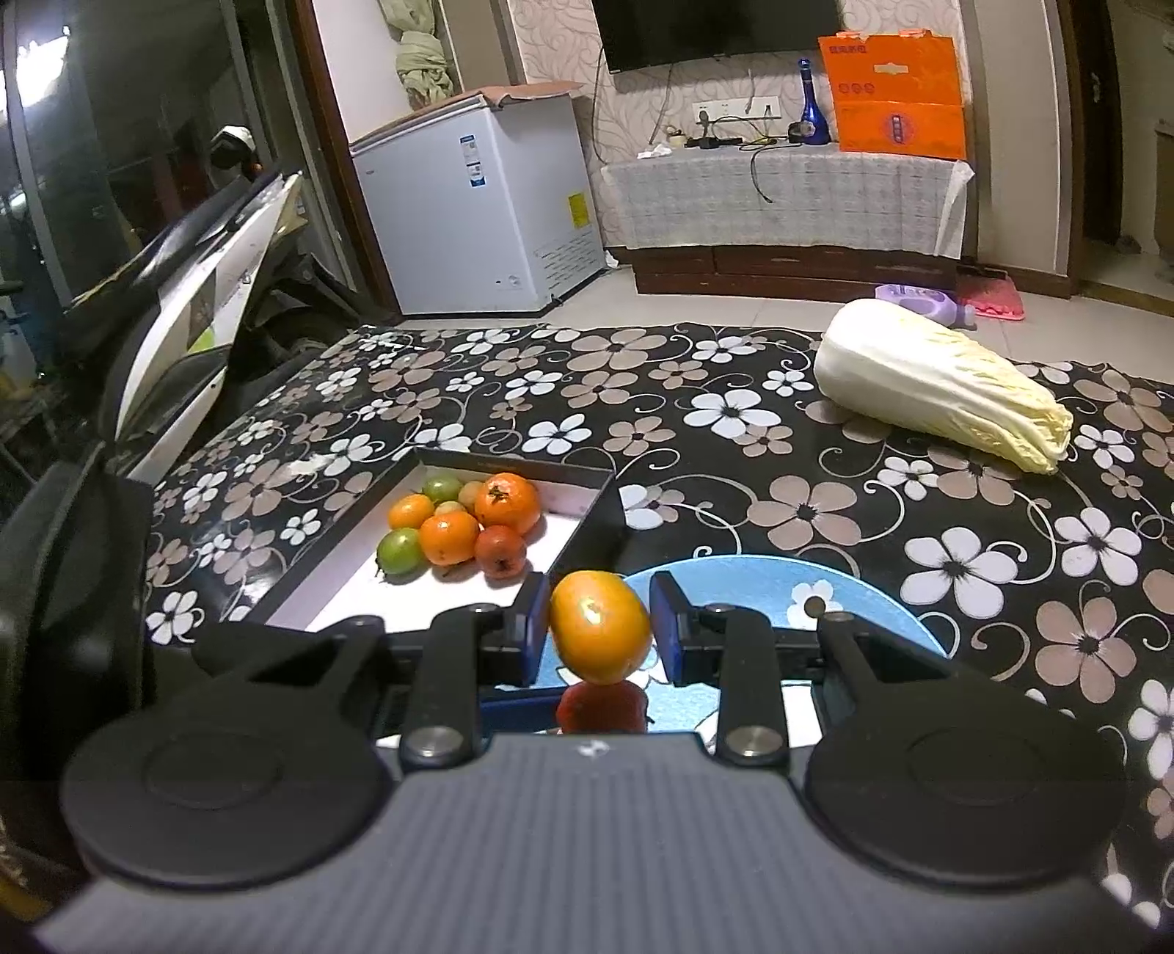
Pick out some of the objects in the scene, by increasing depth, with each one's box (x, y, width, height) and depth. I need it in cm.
blue plate: [536, 555, 408, 177]; 24.7 cm
green fruit: [376, 528, 48, 48]; 32.7 cm
shallow box: [248, 448, 378, 184]; 33.8 cm
green fruit: [422, 474, 41, 31]; 37.8 cm
orange paper bag: [820, 30, 147, 129]; 110.1 cm
purple plastic bottle: [875, 284, 102, 45]; 131.2 cm
blue glass bottle: [799, 58, 32, 87]; 147.1 cm
black television: [592, 0, 249, 73]; 163.9 cm
white power strip: [693, 96, 91, 28]; 166.1 cm
white chest freezer: [352, 94, 253, 221]; 180.7 cm

